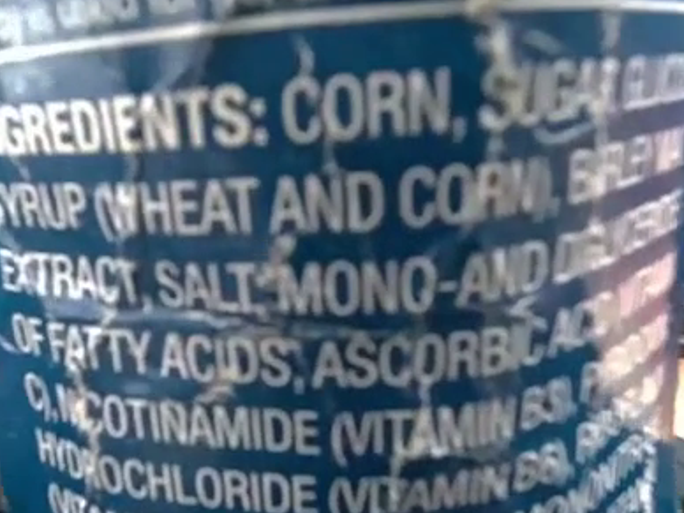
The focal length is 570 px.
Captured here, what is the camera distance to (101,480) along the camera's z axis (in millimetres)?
50

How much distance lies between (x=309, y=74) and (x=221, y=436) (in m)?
0.03

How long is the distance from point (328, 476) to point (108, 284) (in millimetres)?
26

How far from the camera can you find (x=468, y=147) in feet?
0.16

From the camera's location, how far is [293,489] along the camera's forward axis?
50 millimetres

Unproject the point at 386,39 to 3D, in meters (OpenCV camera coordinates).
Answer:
(0.003, -0.017, 0.045)

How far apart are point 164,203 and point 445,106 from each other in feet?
0.08

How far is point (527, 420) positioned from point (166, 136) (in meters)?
0.04

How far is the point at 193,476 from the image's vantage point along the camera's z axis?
4.9cm

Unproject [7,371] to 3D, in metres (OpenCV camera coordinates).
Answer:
(-0.033, 0.011, 0.052)

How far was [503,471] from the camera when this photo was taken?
5.2 cm

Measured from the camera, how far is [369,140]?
46 mm

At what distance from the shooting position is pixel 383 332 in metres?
0.05

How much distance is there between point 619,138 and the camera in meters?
0.05

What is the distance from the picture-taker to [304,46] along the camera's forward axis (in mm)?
45

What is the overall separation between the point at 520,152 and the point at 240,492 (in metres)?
0.04

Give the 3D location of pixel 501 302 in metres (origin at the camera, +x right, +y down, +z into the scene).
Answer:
(0.013, 0.004, 0.050)
